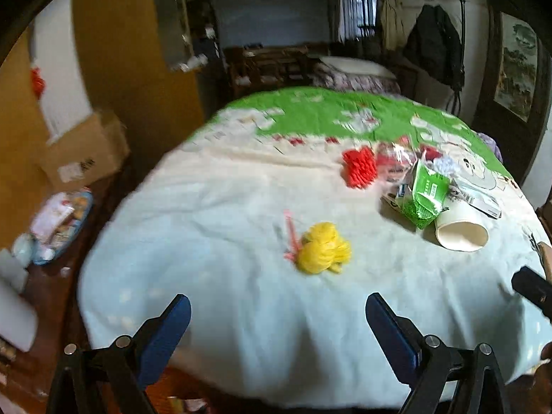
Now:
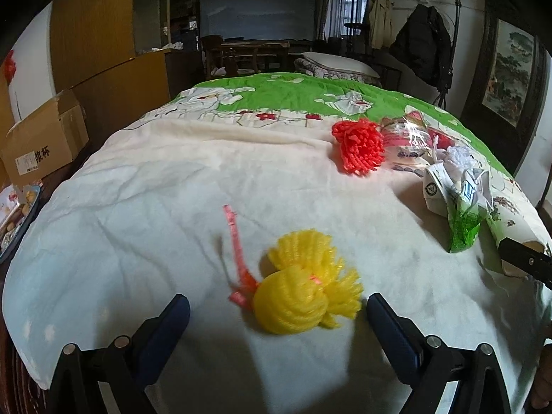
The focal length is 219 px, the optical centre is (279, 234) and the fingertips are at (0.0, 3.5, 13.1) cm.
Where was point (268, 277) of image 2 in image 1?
[305, 245]
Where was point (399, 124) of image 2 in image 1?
[389, 149]
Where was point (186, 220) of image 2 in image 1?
[254, 219]
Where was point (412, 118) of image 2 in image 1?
[400, 143]
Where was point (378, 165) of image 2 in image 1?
[373, 180]
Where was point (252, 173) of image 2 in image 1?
[291, 188]
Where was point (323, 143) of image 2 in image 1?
[337, 165]
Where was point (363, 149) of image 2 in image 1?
[362, 170]
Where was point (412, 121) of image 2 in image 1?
[400, 145]
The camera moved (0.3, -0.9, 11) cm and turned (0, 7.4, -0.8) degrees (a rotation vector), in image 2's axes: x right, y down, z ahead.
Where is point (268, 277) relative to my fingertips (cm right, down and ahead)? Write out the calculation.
In image 1: (305, 245)
Lens distortion: small
With the camera's turn undone = (305, 245) rotated by (0, -7.4, 0.8) degrees = (276, 245)
Shift in y = 245 - 277 = -32 px
Pixels from centre = 245 - 234 = 11 px
Depth = (focal length · move down - pixels from centre · move ahead) / shift = (219 · (-0.9) - 11 · 11) / (-32) = (-197.1 - 121) / (-32) = -318.1 / (-32) = 9.9 cm
Right of the camera = (x - centre x) · depth / focal length = (268 - 279) · 9.9 / 219 = -0.5 cm
Down from the camera = (y - centre y) · depth / focal length = (277 - 234) · 9.9 / 219 = 1.9 cm
Offset = (right, down, depth) - fingertips = (-0.5, 1.9, 9.9) - (0.0, 3.5, 13.1) = (-0.5, -1.6, -3.2) cm
Between the fingers? no
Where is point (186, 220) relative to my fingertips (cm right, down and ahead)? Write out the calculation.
In image 1: (254, 219)
Lens distortion: too large to triangulate
Depth ≈ 14.2 cm
Right of the camera ≈ -6.4 cm
Down from the camera ≈ -1.0 cm
Offset = (right, down, depth) - fingertips = (-6.4, -1.0, 14.2) - (0.0, 3.5, 13.1) = (-6.4, -4.5, 1.1) cm
Between the fingers? no
